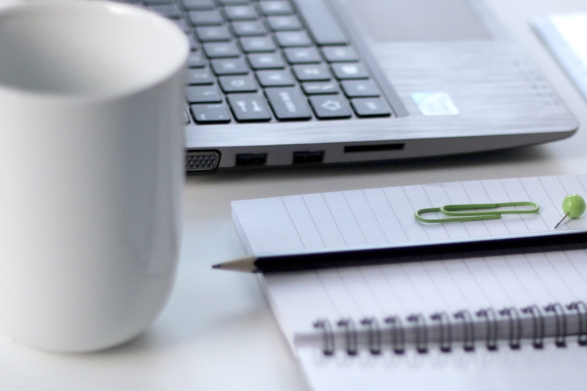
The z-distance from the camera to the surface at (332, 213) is 50.7 cm.
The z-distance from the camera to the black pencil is 48.5 cm.
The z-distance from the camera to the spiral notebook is 45.6 cm.
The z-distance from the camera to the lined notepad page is 48.3 cm.
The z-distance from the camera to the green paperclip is 51.5 cm.
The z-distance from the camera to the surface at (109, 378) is 44.8 cm.
